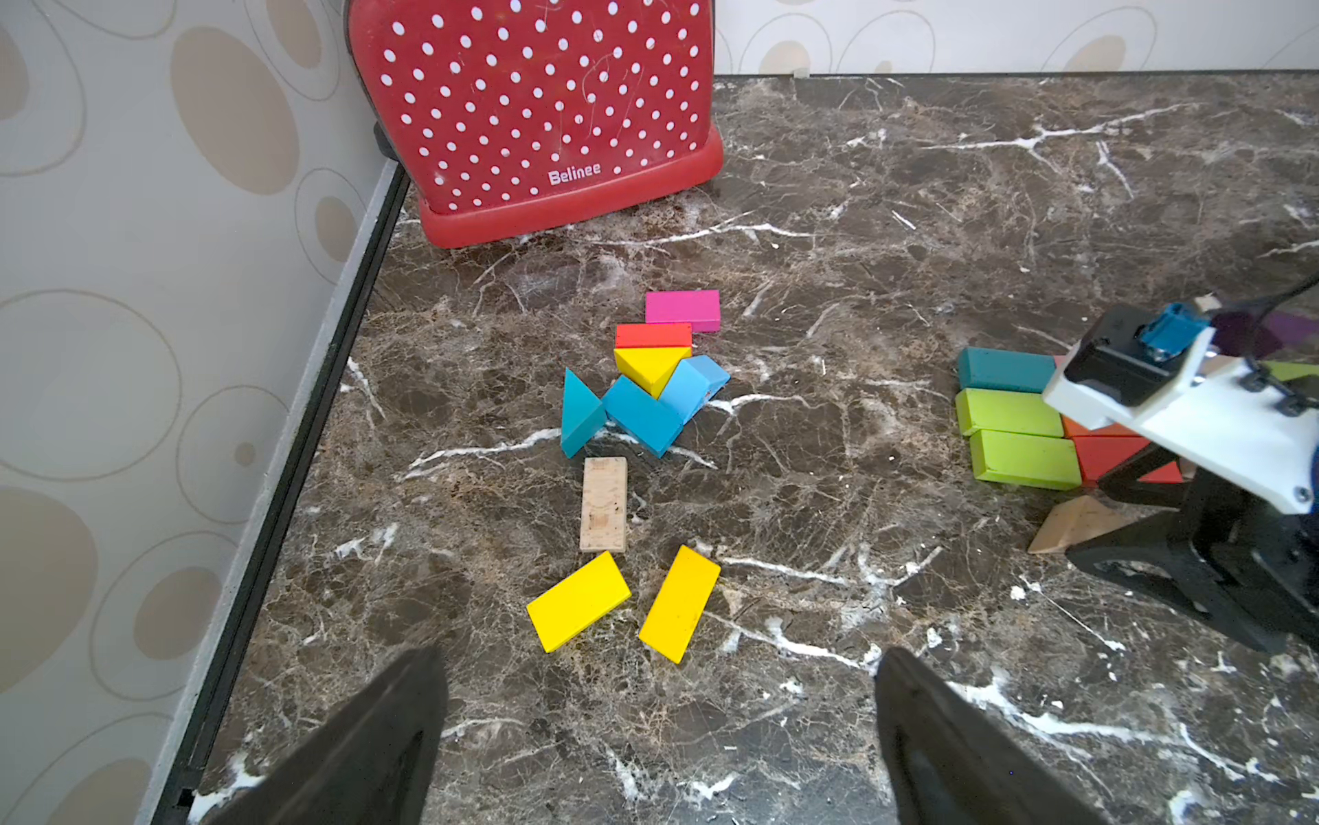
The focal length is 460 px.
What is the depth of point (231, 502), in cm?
36.6
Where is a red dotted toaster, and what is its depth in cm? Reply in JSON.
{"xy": [543, 108], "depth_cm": 33.3}
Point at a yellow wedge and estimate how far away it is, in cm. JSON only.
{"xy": [645, 367], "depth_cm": 33.7}
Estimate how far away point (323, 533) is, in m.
0.330
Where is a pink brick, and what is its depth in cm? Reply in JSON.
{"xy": [681, 309], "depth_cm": 37.2}
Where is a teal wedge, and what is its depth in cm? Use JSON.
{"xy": [579, 414], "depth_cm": 32.4}
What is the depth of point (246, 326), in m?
0.375
